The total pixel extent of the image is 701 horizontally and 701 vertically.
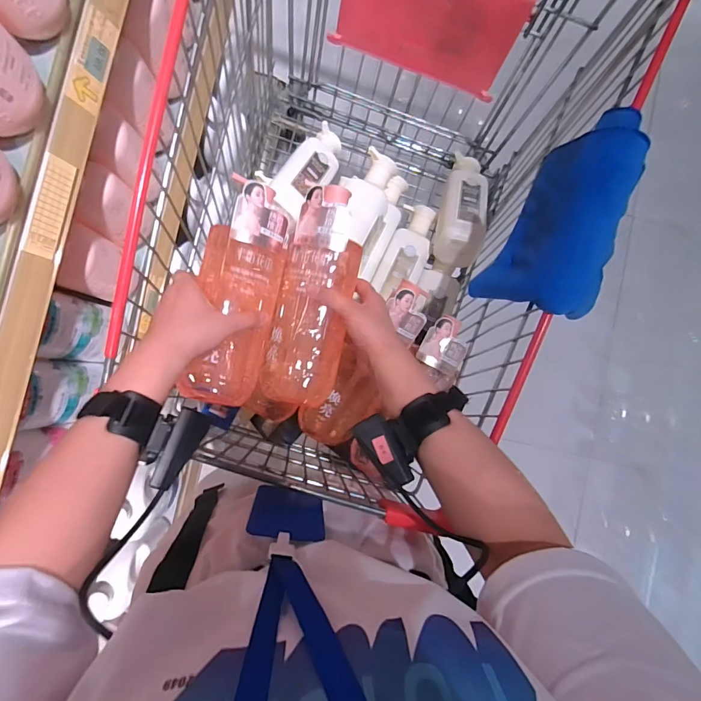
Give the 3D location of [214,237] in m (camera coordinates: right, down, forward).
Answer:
(-0.142, -0.119, 0.446)

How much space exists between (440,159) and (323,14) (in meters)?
0.32

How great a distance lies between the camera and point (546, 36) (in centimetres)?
62.5

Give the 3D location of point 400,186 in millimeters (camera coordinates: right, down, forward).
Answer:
(91, -302, 782)

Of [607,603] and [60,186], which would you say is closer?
[607,603]

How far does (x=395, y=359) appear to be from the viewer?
1.364 feet

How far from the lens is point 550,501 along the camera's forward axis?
4.315ft

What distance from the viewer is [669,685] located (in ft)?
0.70

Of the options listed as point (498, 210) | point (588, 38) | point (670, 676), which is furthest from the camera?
point (498, 210)

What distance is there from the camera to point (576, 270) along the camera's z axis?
1.397 feet

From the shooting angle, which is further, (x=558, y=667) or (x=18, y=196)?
(x=18, y=196)

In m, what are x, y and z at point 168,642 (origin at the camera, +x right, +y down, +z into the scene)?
(-0.098, 0.157, 0.229)

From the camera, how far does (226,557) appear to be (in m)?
0.40

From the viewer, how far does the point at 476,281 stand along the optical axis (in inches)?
19.79

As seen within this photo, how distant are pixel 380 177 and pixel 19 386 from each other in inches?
22.74

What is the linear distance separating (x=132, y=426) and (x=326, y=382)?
0.20m

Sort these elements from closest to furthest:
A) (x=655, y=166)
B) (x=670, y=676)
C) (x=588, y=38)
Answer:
(x=670, y=676)
(x=588, y=38)
(x=655, y=166)

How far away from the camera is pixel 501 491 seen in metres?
0.34

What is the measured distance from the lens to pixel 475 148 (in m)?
0.81

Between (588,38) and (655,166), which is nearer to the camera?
(588,38)

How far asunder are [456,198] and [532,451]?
0.95 meters

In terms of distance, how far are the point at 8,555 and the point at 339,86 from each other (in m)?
0.82

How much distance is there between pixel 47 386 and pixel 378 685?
576 millimetres
